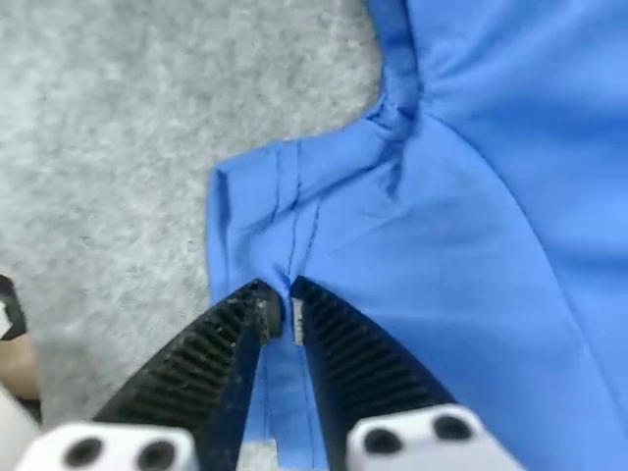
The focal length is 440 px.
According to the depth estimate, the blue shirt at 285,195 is 11.7 cm from the camera.
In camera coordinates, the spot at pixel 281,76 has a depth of 10.8 cm.
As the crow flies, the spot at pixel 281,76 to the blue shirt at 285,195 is 3.0 cm.
